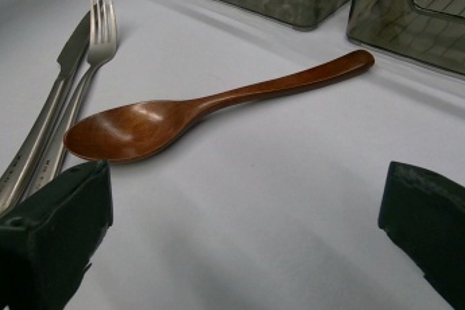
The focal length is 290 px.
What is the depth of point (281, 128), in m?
0.157
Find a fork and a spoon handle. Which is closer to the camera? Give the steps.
Fork: at (101, 51), depth ≈ 23.0 cm
Spoon handle: at (351, 64), depth ≈ 17.1 cm
Comparison: 17.1 < 23.0
Answer: spoon handle
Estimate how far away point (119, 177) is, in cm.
15.5
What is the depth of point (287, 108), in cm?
16.5
